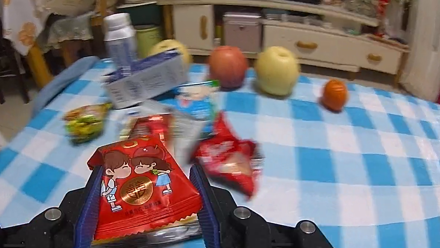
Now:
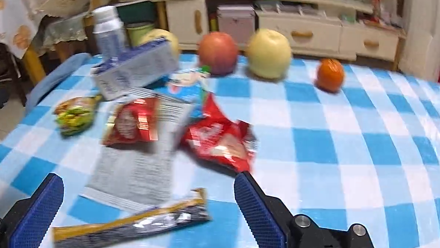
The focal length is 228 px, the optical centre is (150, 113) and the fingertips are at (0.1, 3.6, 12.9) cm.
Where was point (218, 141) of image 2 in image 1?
[227, 159]
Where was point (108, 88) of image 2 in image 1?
[118, 97]
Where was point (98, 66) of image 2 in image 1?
[109, 74]
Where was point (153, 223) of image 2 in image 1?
[164, 235]
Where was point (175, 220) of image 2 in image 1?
[185, 232]
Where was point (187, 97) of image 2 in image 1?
[197, 112]
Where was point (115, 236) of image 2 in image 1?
[128, 246]
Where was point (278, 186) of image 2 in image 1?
[280, 203]
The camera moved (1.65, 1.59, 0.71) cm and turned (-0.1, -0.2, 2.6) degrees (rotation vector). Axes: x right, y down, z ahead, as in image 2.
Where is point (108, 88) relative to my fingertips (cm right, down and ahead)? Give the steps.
Match in image 1: (118, 97)
Lens distortion: too large to triangulate
Depth: about 35.5 cm
Right of the camera: about -6.8 cm
Down from the camera: about -3.9 cm
Offset = (right, down, depth) - fingertips = (-6.8, -3.9, 35.5) - (0.1, 3.6, 12.9) = (-6.9, -7.5, 22.6) cm
If I closed now, would that point be between the fingertips? no
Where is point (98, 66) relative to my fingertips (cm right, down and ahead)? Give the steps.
Match in image 1: (109, 74)
Lens distortion: too large to triangulate
Depth: about 35.8 cm
Right of the camera: about -8.6 cm
Down from the camera: about -7.6 cm
Offset = (right, down, depth) - fingertips = (-8.6, -7.6, 35.8) - (0.1, 3.6, 12.9) = (-8.7, -11.2, 22.9) cm
If I closed now, would that point be between the fingertips? no
